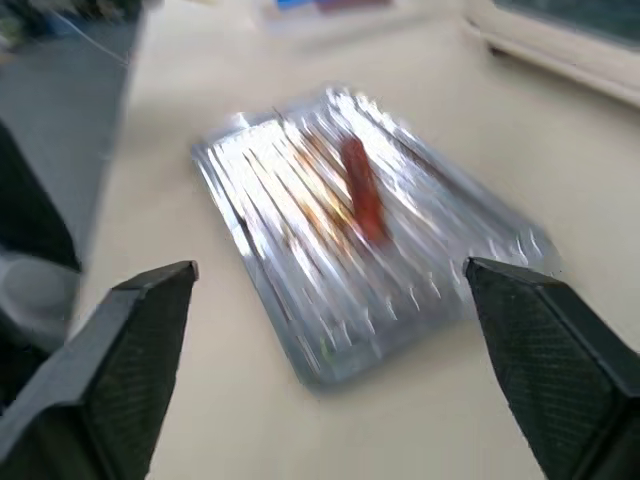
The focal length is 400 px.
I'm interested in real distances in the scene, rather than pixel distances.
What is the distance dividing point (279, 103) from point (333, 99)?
0.163ft

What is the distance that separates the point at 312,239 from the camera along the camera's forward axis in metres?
0.237

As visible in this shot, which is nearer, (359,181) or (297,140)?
(359,181)

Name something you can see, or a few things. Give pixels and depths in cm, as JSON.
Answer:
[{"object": "tray", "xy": [299, 311], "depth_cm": 19.9}]

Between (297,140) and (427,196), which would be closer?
(427,196)

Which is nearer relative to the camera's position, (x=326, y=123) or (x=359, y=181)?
(x=359, y=181)

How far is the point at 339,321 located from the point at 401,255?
2.12 inches

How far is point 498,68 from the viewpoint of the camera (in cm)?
34.6

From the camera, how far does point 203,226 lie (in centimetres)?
25.8

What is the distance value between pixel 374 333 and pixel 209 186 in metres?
0.167

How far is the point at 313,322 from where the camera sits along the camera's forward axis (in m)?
0.193

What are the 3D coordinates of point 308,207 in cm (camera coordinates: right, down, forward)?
(-0.4, -2.1, 25.6)

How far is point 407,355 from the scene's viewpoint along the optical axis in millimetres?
175

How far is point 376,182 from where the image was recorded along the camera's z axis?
0.258 meters

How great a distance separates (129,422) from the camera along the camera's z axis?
0.063m

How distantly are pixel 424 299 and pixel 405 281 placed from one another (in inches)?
0.60

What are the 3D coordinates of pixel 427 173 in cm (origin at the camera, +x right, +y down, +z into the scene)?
(7.4, -4.3, 25.6)

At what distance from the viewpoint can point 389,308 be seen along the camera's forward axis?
0.635 feet
